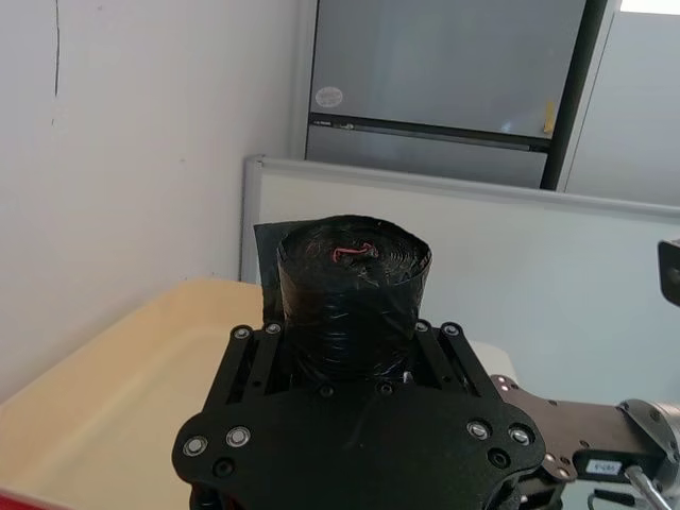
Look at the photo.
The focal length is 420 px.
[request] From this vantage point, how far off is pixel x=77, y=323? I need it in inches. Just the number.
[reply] 17.9
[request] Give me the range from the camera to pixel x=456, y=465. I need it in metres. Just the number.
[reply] 0.112
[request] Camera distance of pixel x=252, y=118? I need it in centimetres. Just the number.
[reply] 83.0
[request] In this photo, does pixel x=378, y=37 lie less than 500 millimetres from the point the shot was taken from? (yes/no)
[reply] no
